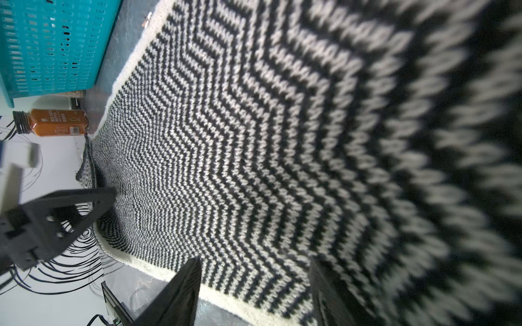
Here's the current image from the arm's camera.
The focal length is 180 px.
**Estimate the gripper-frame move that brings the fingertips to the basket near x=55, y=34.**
23.2 cm to the left, 11.7 cm up, 18.3 cm forward

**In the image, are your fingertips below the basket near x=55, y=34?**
yes

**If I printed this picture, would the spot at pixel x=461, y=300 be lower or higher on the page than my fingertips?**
lower

